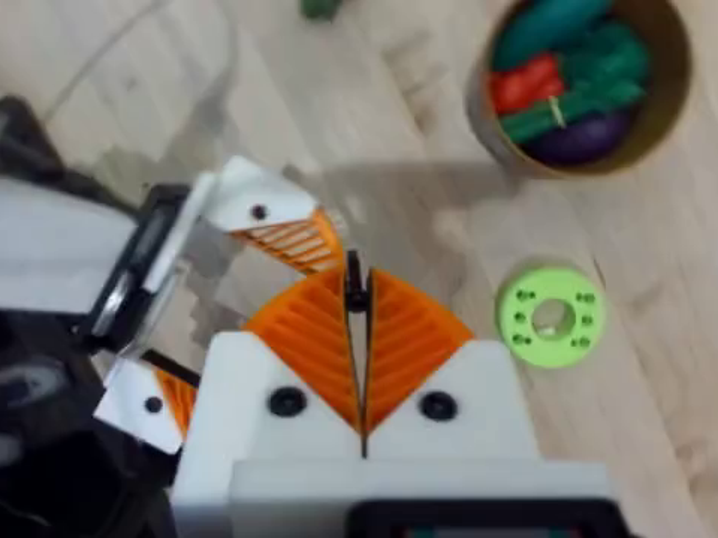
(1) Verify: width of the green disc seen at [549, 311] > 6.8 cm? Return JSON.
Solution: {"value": true}
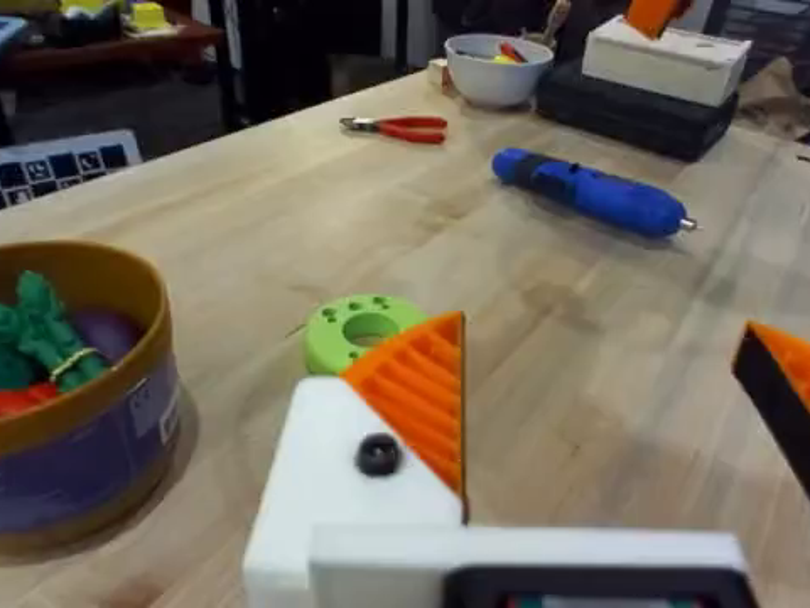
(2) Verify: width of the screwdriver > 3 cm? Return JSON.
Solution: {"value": true}
